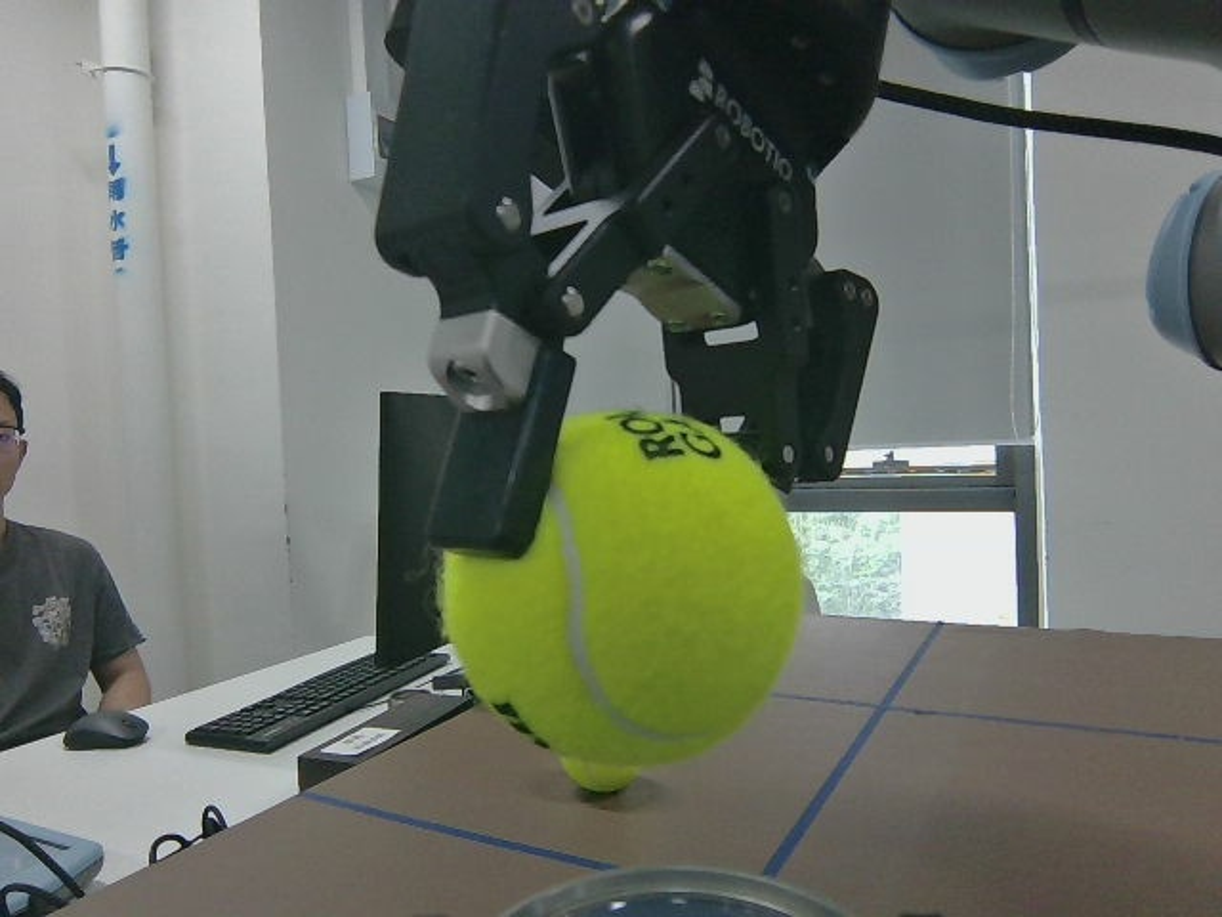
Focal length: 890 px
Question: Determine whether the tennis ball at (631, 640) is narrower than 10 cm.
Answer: Yep.

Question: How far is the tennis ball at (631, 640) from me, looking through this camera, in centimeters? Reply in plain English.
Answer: It's roughly 15.3 cm from the lens.

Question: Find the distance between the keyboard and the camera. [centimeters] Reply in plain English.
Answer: About 125.6 cm from the camera.

